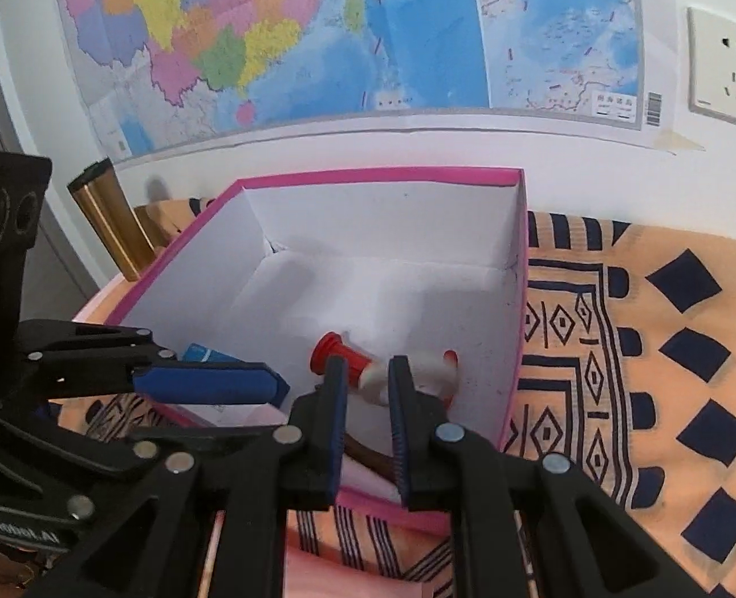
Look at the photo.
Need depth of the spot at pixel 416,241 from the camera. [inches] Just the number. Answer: 12.9
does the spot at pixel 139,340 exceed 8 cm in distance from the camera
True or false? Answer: true
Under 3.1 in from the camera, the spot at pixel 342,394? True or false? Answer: false
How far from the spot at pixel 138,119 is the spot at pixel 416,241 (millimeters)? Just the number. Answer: 510
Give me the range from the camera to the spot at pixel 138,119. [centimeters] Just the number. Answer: 44.1
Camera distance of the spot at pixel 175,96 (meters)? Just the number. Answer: 0.373
